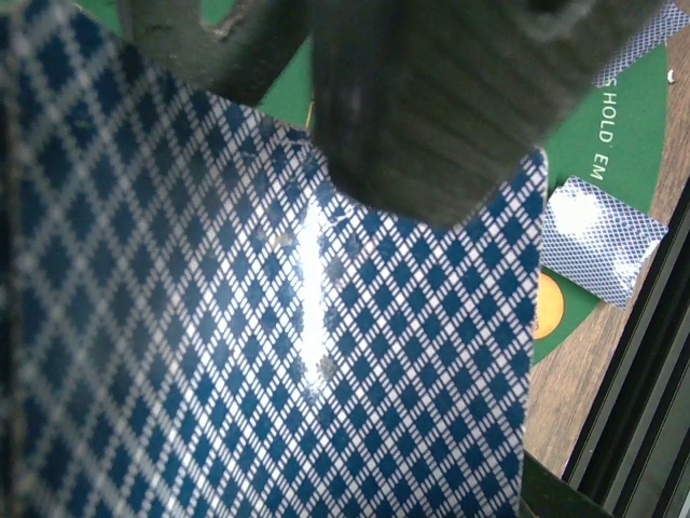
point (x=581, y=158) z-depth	314 millimetres
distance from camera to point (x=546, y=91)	32 millimetres
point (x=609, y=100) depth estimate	318 millimetres
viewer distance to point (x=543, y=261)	294 millimetres
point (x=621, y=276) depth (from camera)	302 millimetres
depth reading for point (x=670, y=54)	326 millimetres
